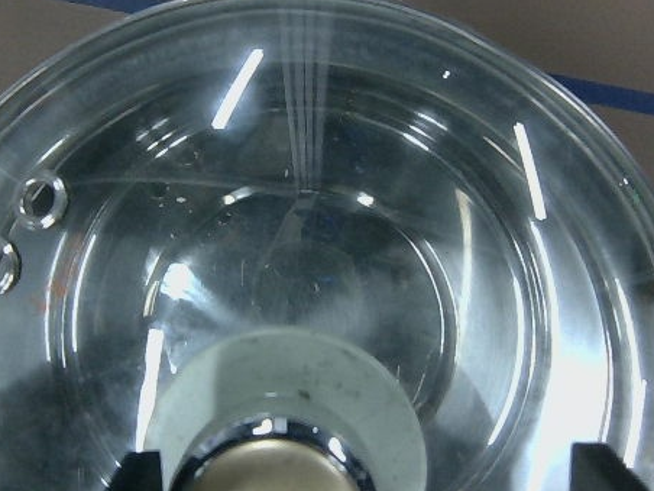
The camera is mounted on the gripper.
Depth of point (54, 119) from the viewer?
(1) 18.9 cm
(2) 11.3 cm
Answer: 1
How far does point (606, 210) lie from the point of view of this shot?
(1) 68.8 cm
(2) 36.6 cm
(3) 129.5 cm
(4) 19.4 cm
Answer: 4
Which is closer to the camera if you compare point (313, 67) and point (498, 35)?
(1) point (498, 35)
(2) point (313, 67)
Answer: 2
If I'm looking through this camera, how far away is point (557, 168)?
(1) 36.7 cm
(2) 10.5 cm
(3) 19.6 cm
Answer: 3
Estimate how far from the lens point (378, 287) is.
(1) 25.1 cm
(2) 53.0 cm
(3) 111.9 cm
Answer: 1
What is the distance between the camera and point (483, 351)?
(1) 40.8 cm
(2) 24.4 cm
Answer: 2
Judging from the image, how far is point (498, 35) from point (483, 351)?
(1) 7.2 cm
(2) 15.7 cm
(3) 34.3 cm
(4) 75.1 cm
Answer: 2
